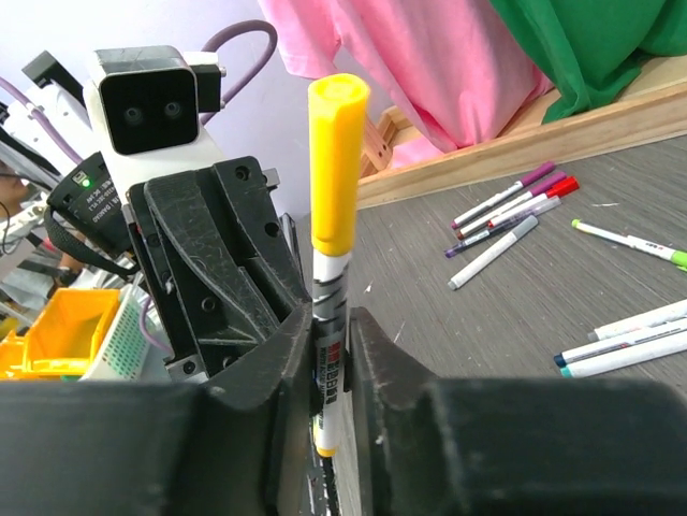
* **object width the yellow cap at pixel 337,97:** 1.1 centimeters
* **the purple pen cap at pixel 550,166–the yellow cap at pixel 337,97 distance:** 50.3 centimeters
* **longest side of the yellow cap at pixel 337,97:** 4.5 centimeters
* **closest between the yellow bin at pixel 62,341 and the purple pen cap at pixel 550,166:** the purple pen cap
